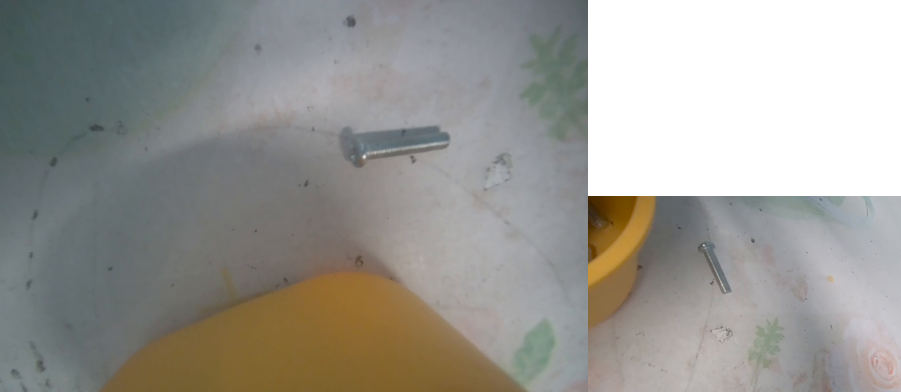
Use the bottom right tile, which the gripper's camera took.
(1) Is the separation between the single screw located at <715, 268> and the camera under 9 cm? (yes/no)
Solution: no
(2) Given 30 cm, is the surface at <733, 245> nearer the camera than that? (yes/no)
Solution: yes
(3) Need depth of the surface at <784, 298> from the camera. In cm, please. Just the number.
Solution: 18.8
(4) Depth to the surface at <878, 321>, please. In cm, please. Just the number.
Solution: 21.0
(5) I need to know if the surface at <664, 331> is closer than 7.6 cm to the camera. (yes/no)
Solution: no
(6) Find which of the surface at <664, 289> and the surface at <838, 301> lies farther from the camera.
Solution: surface at <838, 301>
(7) How far is the surface at <766, 207> from me, looking through this camera, in cm? Just the number.
Solution: 21.5
